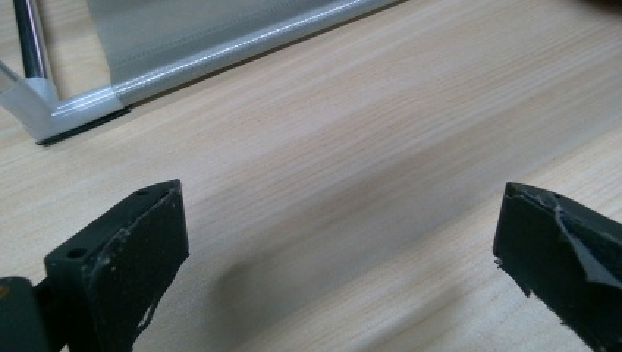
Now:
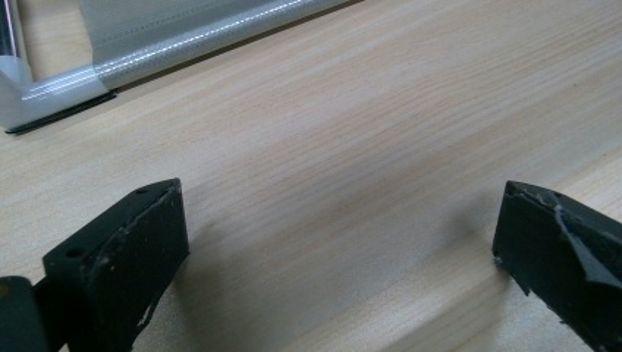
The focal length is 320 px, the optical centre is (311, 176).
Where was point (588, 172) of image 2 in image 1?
[539, 174]
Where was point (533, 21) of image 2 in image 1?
[497, 41]
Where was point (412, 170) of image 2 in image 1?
[387, 174]
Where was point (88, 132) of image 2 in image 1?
[107, 143]
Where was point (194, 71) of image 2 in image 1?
[198, 88]
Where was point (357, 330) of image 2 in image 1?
[337, 309]
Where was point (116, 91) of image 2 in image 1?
[131, 107]
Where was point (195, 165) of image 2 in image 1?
[200, 170]
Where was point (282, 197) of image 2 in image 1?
[274, 197]
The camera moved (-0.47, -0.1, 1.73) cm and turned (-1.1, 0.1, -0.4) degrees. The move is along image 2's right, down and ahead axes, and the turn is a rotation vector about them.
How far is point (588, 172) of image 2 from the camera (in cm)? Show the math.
Match in image 1: (539, 174)
Lens distortion: small
Without the rotation = (539, 174) rotated by (1.1, -0.1, 0.4) degrees = (538, 169)
Parallax in x = 538 − 588 = -50 px
Pixels from centre = 538 − 311 = 227 px
Depth = (focal length × move right − pixels from centre × move ahead) / parallax = (320 × (-0.47) − 227 × 1.73) / (-50) = (-150.4 − 392.71) / (-50) = -543.11 / (-50) = 10.9 cm
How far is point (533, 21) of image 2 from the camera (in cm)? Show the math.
Match in image 1: (497, 41)
Lens distortion: small
Without the rotation = (497, 41) rotated by (1.1, -0.1, 0.4) degrees = (499, 35)
Parallax in x = 499 − 533 = -34 px
Pixels from centre = 499 − 311 = 188 px
Depth = (focal length × move right − pixels from centre × move ahead) / parallax = (320 × (-0.47) − 188 × 1.73) / (-34) = (-150.4 − 325.24) / (-34) = -475.64 / (-34) = 14.0 cm
